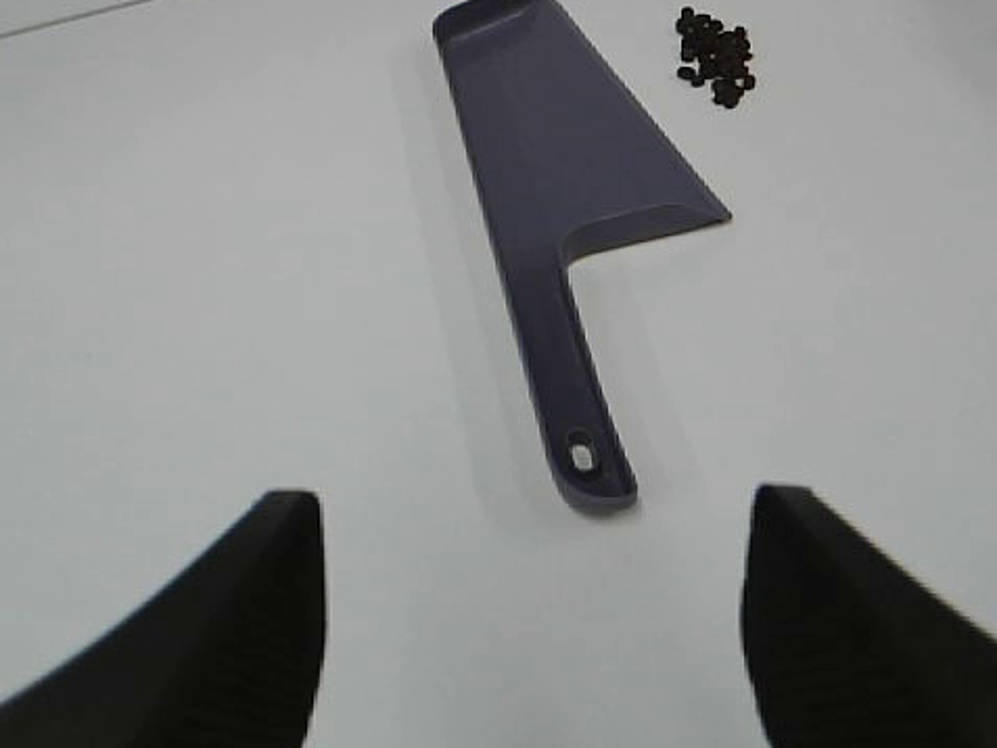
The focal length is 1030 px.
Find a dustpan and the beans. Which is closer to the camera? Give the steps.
Dustpan: at (567, 201), depth ≈ 52.1 cm
Beans: at (717, 55), depth ≈ 58.8 cm
Compare the depths: 52.1 < 58.8
Closer to the camera: dustpan
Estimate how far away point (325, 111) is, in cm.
59.4
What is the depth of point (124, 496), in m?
0.434
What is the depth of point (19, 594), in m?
0.409
